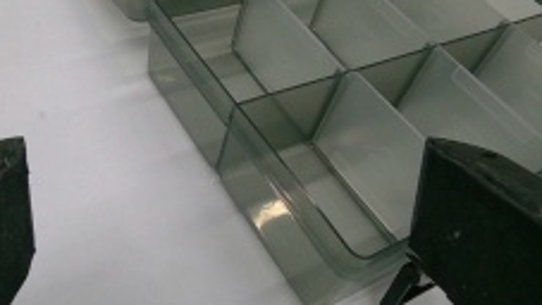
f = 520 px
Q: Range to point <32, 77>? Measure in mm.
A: 209 mm
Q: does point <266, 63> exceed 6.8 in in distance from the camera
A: yes
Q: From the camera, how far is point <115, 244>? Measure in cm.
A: 17.3 cm
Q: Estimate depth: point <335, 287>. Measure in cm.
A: 15.9 cm
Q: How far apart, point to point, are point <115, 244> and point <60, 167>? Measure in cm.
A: 3.8 cm
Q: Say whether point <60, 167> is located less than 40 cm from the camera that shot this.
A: yes
